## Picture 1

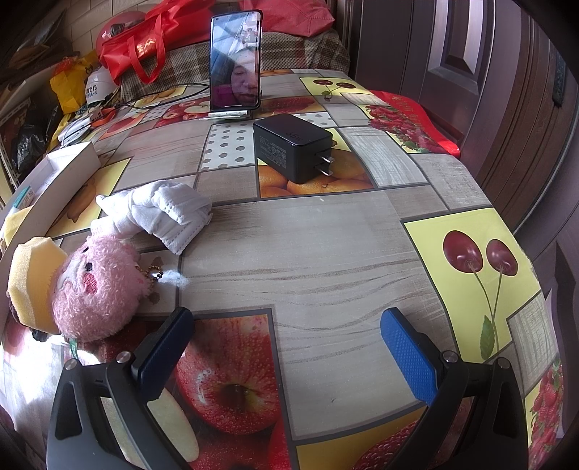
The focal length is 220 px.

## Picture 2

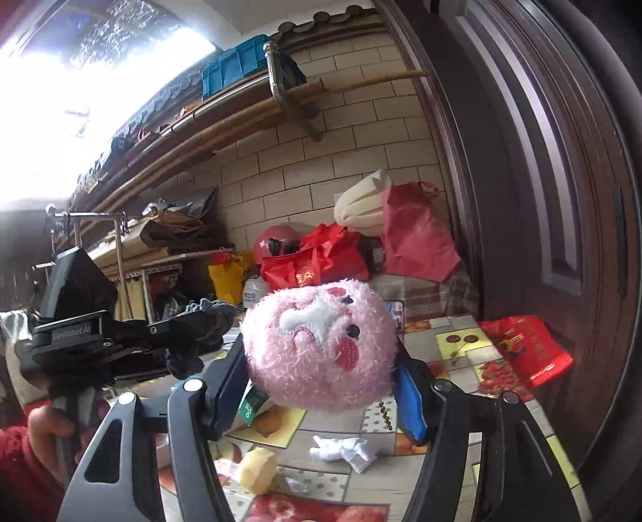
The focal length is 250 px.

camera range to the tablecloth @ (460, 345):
49 centimetres
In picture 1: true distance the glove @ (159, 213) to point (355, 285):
12 centimetres
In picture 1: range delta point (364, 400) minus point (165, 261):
-5 centimetres
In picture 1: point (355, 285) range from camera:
12 centimetres
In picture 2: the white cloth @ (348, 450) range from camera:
24 centimetres
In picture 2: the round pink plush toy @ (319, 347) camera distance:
9 centimetres
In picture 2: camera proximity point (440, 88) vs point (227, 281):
Point (440, 88)
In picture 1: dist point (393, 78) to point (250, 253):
76 centimetres
